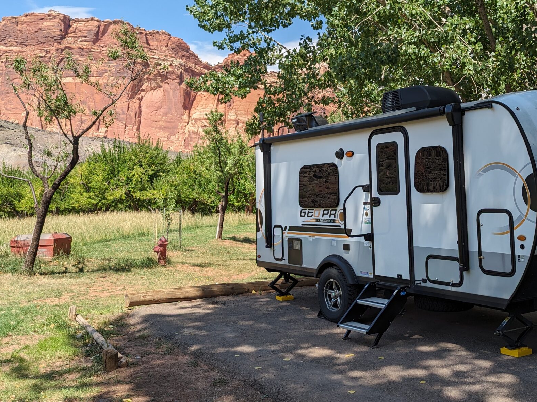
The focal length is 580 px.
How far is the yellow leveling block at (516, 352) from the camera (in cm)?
612.5
